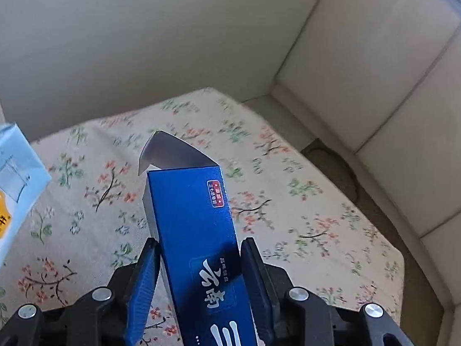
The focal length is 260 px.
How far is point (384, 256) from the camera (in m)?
0.295
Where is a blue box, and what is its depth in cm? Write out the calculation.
Position in the image: (185, 203)
Opposite edges: (162, 257), (236, 240)
Span in pixels = √((236 - 162)² + (257 - 240)²) = 76 px
Real span ≈ 3.4 cm
Distance from the camera = focal length · real span / span in pixels = 260 · 3.4 / 76 = 11.6 cm
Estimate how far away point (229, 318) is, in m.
0.104
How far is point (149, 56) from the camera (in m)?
0.448
